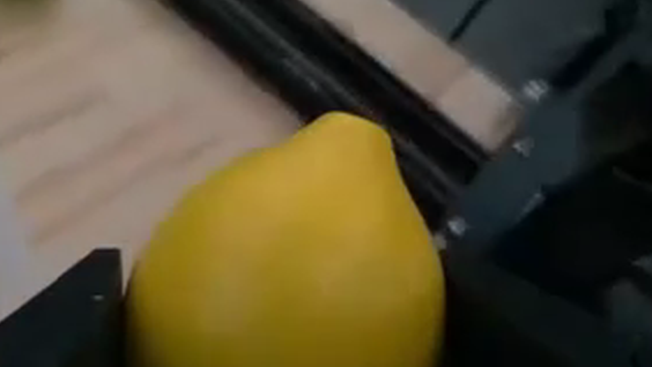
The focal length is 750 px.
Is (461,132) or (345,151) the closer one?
(345,151)

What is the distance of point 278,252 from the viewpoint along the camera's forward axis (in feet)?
0.282

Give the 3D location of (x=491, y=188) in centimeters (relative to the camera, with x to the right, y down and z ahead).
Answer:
(8.8, 0.2, 42.8)

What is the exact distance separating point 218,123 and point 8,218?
13.6 centimetres

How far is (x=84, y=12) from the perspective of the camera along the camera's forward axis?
41.1 centimetres

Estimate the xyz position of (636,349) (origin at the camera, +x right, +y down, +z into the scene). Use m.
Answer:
(0.030, 0.016, 0.078)

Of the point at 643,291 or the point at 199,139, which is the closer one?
the point at 199,139

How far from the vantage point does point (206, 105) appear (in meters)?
0.407

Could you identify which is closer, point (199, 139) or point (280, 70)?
point (199, 139)

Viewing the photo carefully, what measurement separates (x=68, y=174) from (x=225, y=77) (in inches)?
5.17

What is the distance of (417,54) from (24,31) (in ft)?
0.913

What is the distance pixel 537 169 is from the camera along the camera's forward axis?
17.52 inches

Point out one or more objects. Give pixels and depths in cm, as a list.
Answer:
- yellow lemon (280, 328): 8.4 cm

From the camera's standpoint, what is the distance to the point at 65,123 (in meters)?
0.350

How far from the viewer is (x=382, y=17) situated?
0.558 metres

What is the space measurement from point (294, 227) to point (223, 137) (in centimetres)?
31.4

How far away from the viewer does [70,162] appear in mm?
335

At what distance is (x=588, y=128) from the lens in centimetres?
39.1
